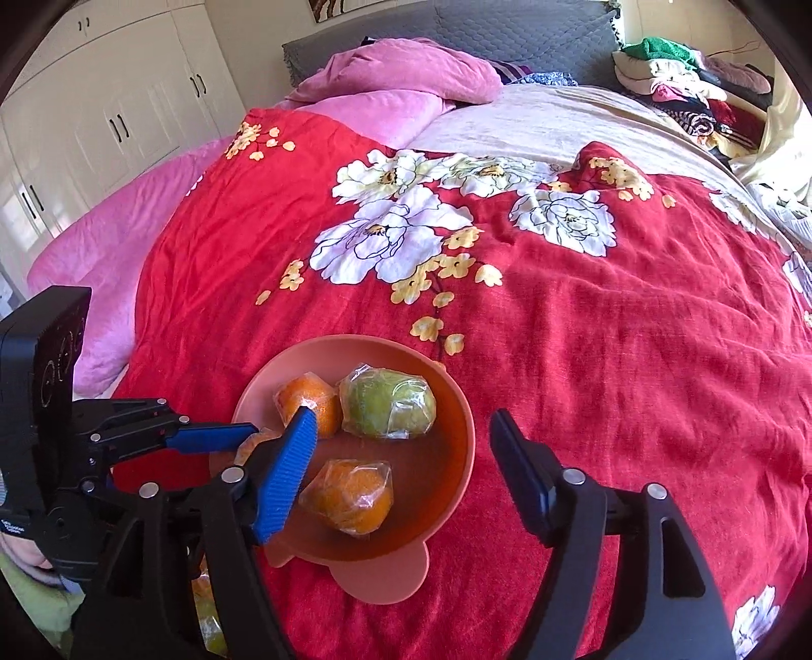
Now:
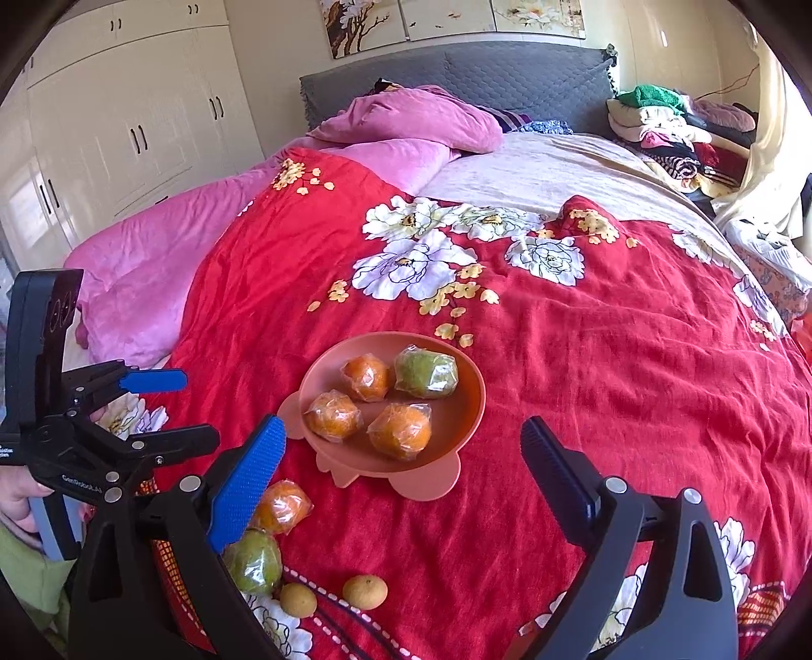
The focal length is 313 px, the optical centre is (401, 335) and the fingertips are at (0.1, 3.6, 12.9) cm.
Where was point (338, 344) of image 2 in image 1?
[282, 353]
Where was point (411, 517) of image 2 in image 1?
[366, 610]
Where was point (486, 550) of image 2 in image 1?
out of view
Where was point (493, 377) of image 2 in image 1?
[491, 406]
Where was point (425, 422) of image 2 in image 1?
[379, 491]
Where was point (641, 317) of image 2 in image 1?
[698, 307]
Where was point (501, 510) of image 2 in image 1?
[486, 622]
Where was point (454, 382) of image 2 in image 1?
[428, 421]
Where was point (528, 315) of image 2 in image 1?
[544, 302]
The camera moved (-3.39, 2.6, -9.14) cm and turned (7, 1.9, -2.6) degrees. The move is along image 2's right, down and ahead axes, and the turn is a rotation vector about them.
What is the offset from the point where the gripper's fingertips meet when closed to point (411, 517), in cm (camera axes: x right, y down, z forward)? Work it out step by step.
Match in image 1: (366, 610)
Lens distortion: too large to triangulate
Depth ≈ 18.0 cm
Right of the camera ≈ 0.6 cm
Down from the camera ≈ 12.0 cm
From the fingertips = (right, down, depth) − fingertips = (0.6, 12.0, 18.0) − (0.1, 3.6, 12.9) = (0.5, 8.4, 5.1) cm
If I closed now, would that point be between the fingertips? no
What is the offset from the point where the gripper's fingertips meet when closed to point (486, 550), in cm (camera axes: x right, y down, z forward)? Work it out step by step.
Match in image 1: out of view, so can't triangulate
Depth ≈ 15.0 cm
Right of the camera ≈ 5.1 cm
Down from the camera ≈ 12.9 cm
From the fingertips = (right, down, depth) − fingertips = (5.1, 12.9, 15.0) − (0.1, 3.6, 12.9) = (5.0, 9.3, 2.1) cm
If I closed now, would that point be between the fingertips? no
